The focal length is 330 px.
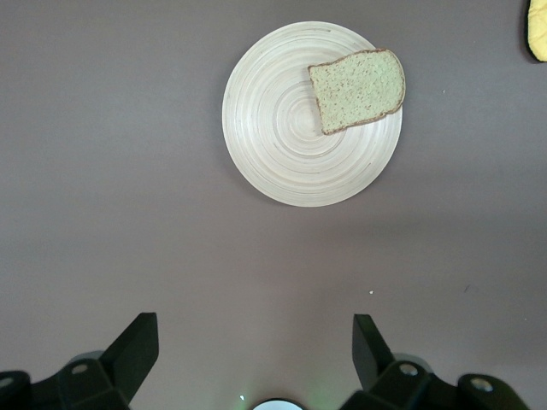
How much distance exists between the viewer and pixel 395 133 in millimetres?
556

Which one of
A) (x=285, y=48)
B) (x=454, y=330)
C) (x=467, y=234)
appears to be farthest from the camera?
(x=454, y=330)

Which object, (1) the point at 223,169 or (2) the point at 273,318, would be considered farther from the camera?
(2) the point at 273,318

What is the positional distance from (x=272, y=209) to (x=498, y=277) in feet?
1.521

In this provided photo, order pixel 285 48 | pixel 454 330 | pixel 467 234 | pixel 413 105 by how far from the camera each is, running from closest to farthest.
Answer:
1. pixel 285 48
2. pixel 413 105
3. pixel 467 234
4. pixel 454 330

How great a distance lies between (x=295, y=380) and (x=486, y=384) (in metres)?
0.687

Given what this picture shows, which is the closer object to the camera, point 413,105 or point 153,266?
point 413,105

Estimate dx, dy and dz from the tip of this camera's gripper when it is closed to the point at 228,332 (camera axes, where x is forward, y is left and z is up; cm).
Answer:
(52.1, 8.8, -19.5)

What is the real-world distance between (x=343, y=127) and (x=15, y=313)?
2.498 feet

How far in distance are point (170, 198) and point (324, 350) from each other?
0.440m

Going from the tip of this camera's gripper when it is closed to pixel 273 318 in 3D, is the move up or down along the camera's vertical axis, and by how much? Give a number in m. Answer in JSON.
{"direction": "down", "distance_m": 0.161}

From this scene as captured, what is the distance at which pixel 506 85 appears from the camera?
57.3 centimetres

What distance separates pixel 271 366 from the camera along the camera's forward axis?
0.699 m

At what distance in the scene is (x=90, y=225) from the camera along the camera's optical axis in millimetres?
645

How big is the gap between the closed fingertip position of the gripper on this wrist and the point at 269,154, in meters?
0.460

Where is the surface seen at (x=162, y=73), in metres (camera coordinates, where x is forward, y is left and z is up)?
(0.585, 0.201, 0.241)

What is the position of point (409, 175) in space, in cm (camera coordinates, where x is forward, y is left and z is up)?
(61.2, -24.7, 6.1)

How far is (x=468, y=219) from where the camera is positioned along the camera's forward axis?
0.622 m

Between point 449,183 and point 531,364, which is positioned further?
point 531,364

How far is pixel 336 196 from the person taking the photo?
59.5 centimetres

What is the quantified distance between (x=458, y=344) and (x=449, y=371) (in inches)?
2.50

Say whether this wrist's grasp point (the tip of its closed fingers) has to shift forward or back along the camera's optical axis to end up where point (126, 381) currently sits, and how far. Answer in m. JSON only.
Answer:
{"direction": "back", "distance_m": 0.043}

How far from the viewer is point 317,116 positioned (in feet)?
1.921

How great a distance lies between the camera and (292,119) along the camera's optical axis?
58.7 centimetres

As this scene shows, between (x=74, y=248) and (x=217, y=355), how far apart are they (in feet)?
1.192

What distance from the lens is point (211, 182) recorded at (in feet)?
2.047

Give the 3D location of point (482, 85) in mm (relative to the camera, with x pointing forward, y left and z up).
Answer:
(575, -361, 215)
